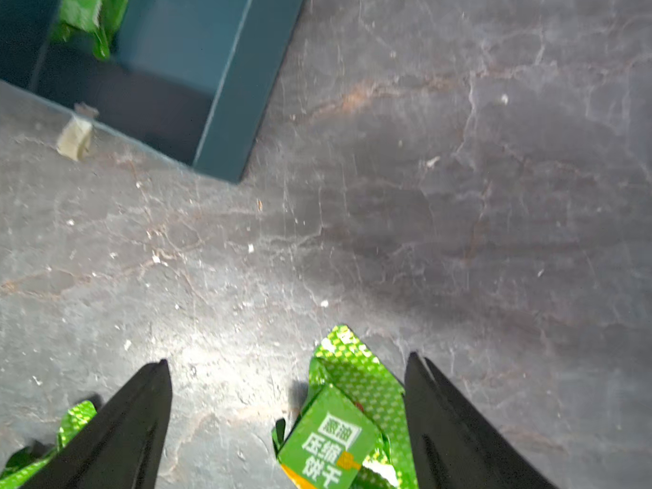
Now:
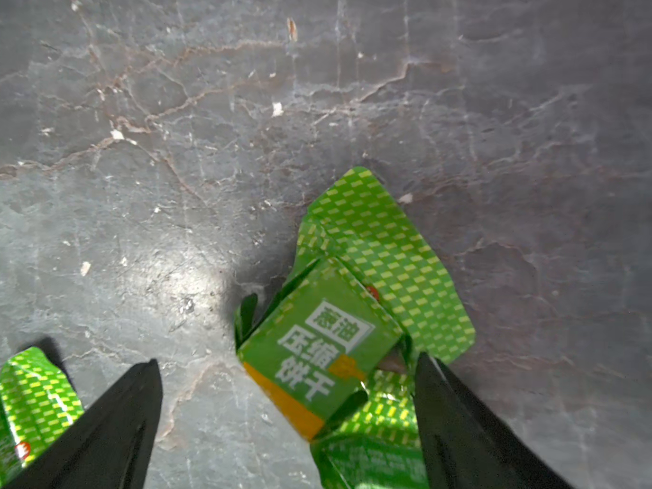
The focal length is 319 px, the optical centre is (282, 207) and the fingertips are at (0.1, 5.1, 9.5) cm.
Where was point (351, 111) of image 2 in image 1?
[292, 251]
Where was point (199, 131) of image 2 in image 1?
[205, 259]
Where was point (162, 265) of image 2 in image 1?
[178, 343]
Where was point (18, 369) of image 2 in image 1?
[74, 417]
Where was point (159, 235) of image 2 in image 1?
[177, 323]
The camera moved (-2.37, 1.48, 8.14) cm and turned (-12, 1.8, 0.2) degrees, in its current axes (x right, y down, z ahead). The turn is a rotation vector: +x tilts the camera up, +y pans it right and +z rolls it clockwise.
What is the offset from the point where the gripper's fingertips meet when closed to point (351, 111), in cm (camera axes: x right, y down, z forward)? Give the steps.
Same point in image 1: (292, 251)
Lens distortion: small, but non-square pixels can throw off triangulation
Estimated depth ≈ 10.8 cm
Right of the camera ≈ 2.3 cm
Down from the camera ≈ -3.0 cm
From the fingertips = (right, down, depth) − fingertips = (2.3, -3.0, 10.8) − (0.1, 5.1, 9.5) = (2.2, -8.1, 1.3) cm
Would closing now pinch that exact spot? no
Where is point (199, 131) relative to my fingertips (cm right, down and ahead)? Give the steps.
Same point in image 1: (205, 259)
Lens distortion: small, but non-square pixels can throw off triangulation
Estimated depth ≈ 11.9 cm
Right of the camera = (x − centre x) × depth / focal length = (199 − 282) × 11.9 / 319 = -3.1 cm
Down from the camera = (y − centre y) × depth / focal length = (131 − 207) × 11.9 / 319 = -2.8 cm
From the fingertips = (right, down, depth) − fingertips = (-3.1, -2.8, 11.9) − (0.1, 5.1, 9.5) = (-3.2, -7.9, 2.4) cm
Would closing now pinch that exact spot? no
